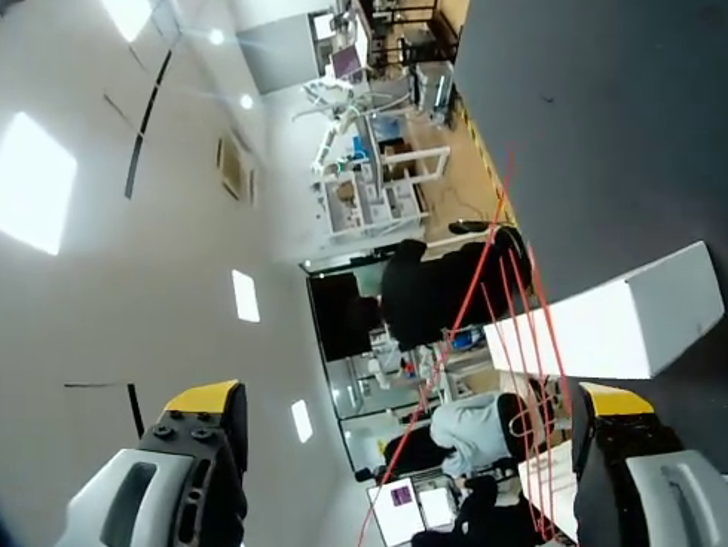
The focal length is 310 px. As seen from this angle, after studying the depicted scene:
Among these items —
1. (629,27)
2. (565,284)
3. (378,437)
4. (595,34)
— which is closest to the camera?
(629,27)

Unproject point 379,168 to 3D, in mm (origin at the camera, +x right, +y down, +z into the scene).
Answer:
(134, -999, 2881)

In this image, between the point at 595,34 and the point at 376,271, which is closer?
the point at 595,34

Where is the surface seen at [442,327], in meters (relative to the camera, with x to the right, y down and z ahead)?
(0.372, 0.266, 1.471)

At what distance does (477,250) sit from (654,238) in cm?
130.2

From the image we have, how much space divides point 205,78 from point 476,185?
137.73 inches

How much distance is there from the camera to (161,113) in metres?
2.166

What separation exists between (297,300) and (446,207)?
3.562m

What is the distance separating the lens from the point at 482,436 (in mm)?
1146

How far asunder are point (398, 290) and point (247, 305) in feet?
9.264

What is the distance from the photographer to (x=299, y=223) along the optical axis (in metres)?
5.037

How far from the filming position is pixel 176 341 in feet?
7.020

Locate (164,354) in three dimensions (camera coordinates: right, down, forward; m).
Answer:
(-1.513, 0.615, 1.945)

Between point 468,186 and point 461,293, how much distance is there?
62.56 inches

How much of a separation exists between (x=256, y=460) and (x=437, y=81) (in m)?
3.931

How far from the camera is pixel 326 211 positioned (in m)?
4.820

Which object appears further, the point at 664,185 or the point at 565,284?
the point at 565,284

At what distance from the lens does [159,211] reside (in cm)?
219.4

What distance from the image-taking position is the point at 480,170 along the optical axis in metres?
2.266

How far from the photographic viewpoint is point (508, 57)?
1.043 feet

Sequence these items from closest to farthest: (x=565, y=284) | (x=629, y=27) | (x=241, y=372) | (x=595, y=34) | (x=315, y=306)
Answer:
(x=629, y=27) → (x=595, y=34) → (x=565, y=284) → (x=315, y=306) → (x=241, y=372)

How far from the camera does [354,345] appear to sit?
7.361 feet
